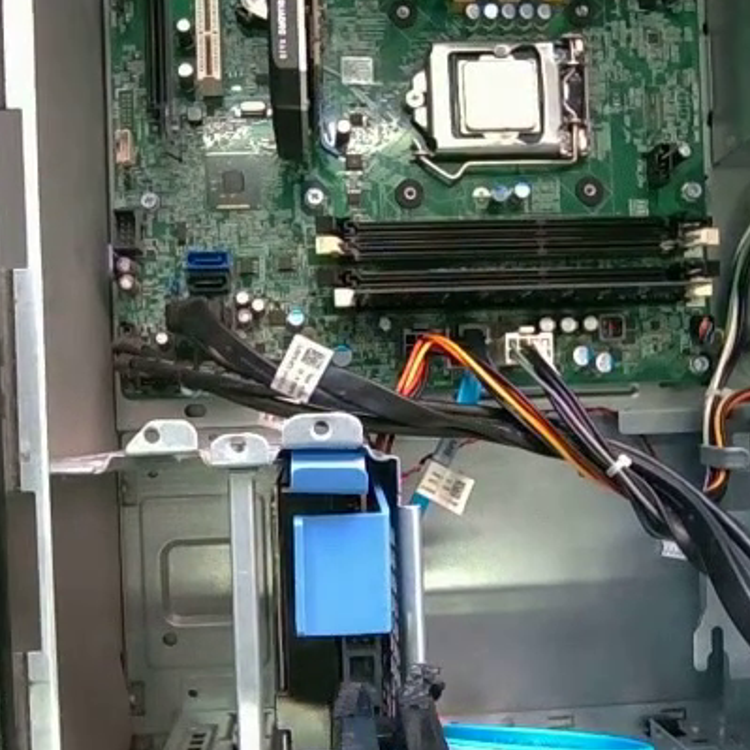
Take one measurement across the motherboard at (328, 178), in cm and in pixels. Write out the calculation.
Real size: about 24.3 cm
Endpoints: (113, 178), (703, 178)
Apparent size = 703 - 113 = 590 px
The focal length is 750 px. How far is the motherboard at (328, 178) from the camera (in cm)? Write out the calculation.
Depth = focal length * real size / apparent size = 750 * 24.3 / 590 = 30.9 cm
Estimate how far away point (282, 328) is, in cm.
29.9
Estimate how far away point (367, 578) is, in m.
0.161
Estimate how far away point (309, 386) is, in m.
0.232
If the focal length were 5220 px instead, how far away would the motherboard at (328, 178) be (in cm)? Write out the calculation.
Depth = focal length * real size / apparent size = 5220 * 24.3 / 590 = 215.0 cm
